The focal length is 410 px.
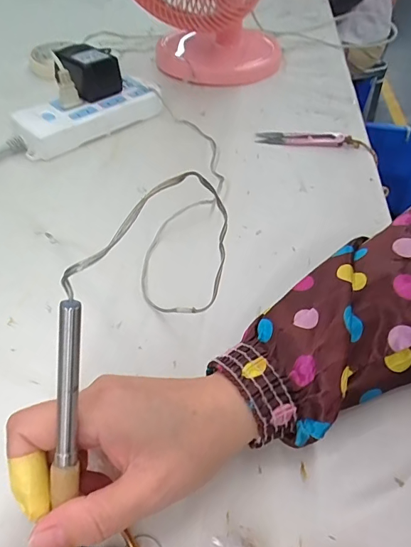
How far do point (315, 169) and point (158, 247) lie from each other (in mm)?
205

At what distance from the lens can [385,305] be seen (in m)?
0.254

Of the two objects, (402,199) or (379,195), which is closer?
(379,195)

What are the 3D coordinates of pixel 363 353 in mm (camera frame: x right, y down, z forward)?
(95, 48, 251)

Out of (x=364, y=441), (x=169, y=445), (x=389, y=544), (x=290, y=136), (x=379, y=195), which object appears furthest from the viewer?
(x=290, y=136)

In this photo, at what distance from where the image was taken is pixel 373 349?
0.250 metres

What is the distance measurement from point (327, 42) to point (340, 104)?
23.7 centimetres

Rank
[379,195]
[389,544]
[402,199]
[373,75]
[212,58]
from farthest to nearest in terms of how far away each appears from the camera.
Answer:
1. [373,75]
2. [402,199]
3. [212,58]
4. [379,195]
5. [389,544]

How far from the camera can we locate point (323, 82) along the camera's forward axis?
596mm

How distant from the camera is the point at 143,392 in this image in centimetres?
20.2

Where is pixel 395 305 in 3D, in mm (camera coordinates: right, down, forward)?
(115, 20, 253)

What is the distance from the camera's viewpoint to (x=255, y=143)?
49.6cm

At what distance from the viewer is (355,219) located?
40.5cm

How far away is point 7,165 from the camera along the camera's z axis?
1.461 ft

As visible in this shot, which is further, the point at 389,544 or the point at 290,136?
the point at 290,136

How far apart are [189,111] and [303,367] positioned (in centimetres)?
41.3

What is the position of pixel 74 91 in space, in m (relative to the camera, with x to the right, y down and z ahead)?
(-0.153, -0.212, 0.482)

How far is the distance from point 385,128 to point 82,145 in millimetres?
914

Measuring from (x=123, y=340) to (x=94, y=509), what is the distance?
142mm

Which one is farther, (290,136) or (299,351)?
(290,136)

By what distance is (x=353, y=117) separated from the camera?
1.769 feet

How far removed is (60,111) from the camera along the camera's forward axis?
1.565 ft

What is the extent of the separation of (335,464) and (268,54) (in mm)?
646
